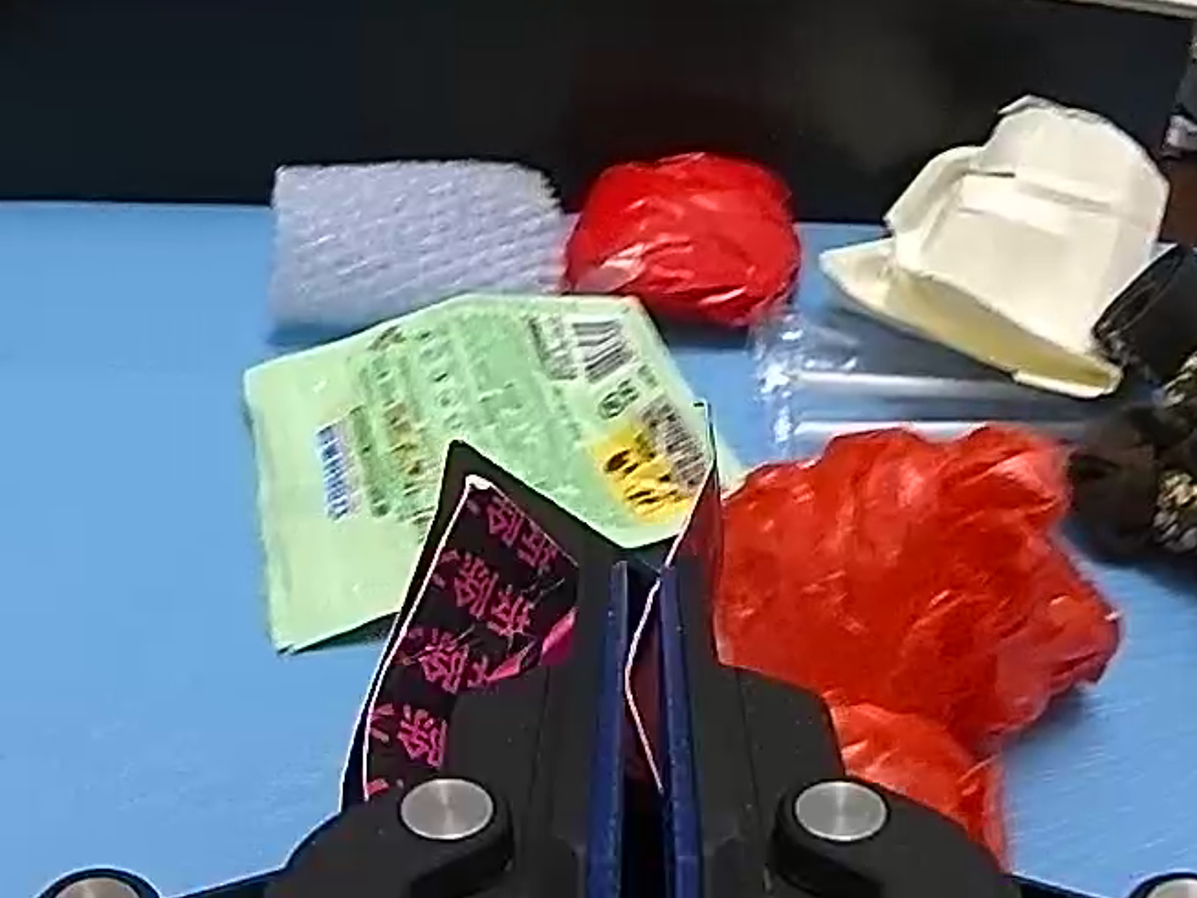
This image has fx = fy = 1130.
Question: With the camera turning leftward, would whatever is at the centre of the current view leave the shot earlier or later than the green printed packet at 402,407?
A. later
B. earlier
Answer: B. earlier

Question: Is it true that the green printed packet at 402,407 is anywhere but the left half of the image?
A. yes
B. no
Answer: B. no

